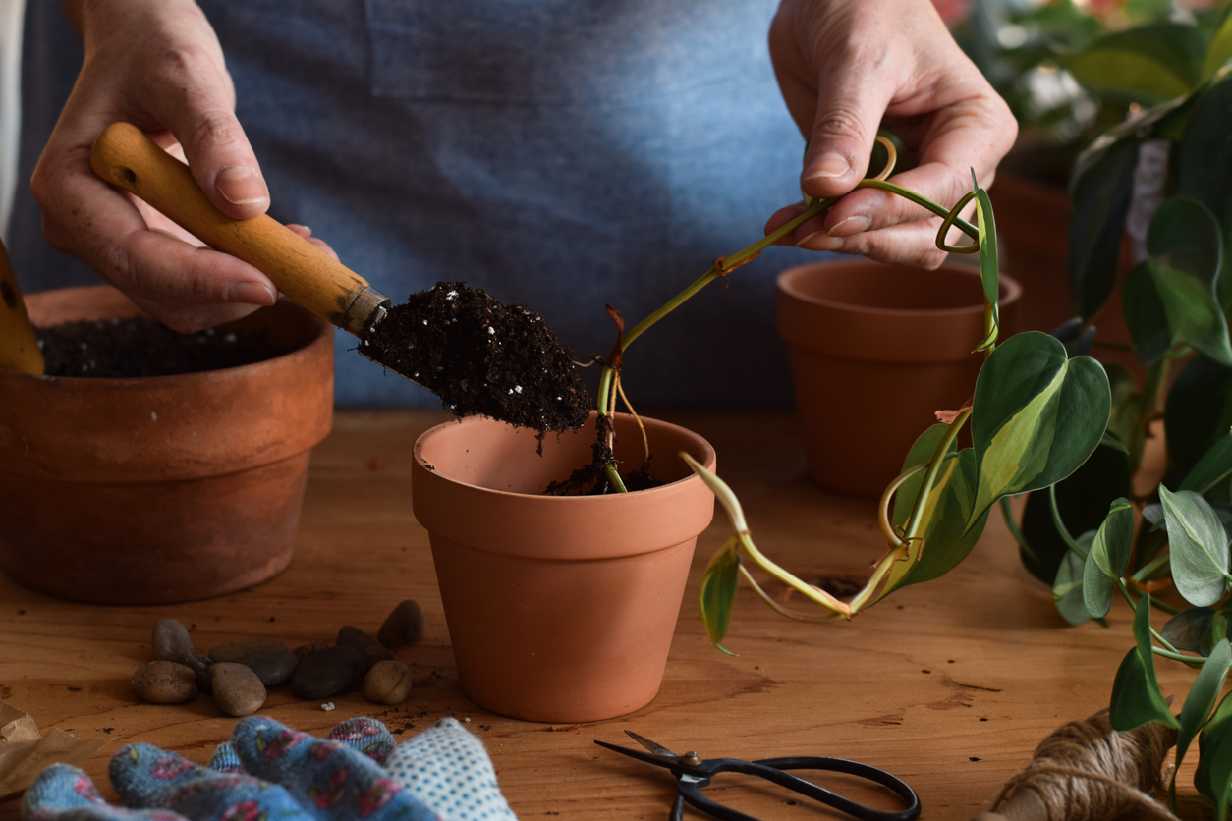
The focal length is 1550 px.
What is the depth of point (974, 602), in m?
0.628
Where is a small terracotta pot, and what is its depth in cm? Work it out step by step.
Position in the image: (557, 565)
Endpoints: (508, 425), (609, 718)
Span in pixels = sqrt((609 - 508)**2 + (718 - 425)**2) = 310 px
Physical span ~ 10.4 cm
Distance = focal length * physical span / span in pixels = 1550 * 10.4 / 310 = 52.0 cm
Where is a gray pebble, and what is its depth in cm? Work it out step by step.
Position in the image: (246, 649)
Endpoints: (209, 655), (285, 642)
Span in pixels = sqrt((285 - 209)**2 + (655 - 642)**2) = 77 px
Physical span ~ 2.8 cm
Distance = focal length * physical span / span in pixels = 1550 * 2.8 / 77 = 56.4 cm
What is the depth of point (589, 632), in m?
0.517
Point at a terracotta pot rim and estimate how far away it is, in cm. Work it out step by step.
Position in the image: (185, 377)
Endpoints: (0, 379), (333, 343)
Span in pixels = sqrt((333 - 0)**2 + (379 - 343)**2) = 335 px
Physical span ~ 12.4 cm
Distance = focal length * physical span / span in pixels = 1550 * 12.4 / 335 = 57.4 cm
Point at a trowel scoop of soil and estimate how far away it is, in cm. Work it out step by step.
Position in the image: (389, 338)
Endpoints: (90, 153), (586, 415)
Span in pixels = sqrt((586 - 90)**2 + (415 - 153)**2) = 561 px
Physical span ~ 19.3 cm
Distance = focal length * physical span / span in pixels = 1550 * 19.3 / 561 = 53.3 cm
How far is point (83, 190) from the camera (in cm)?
57.7
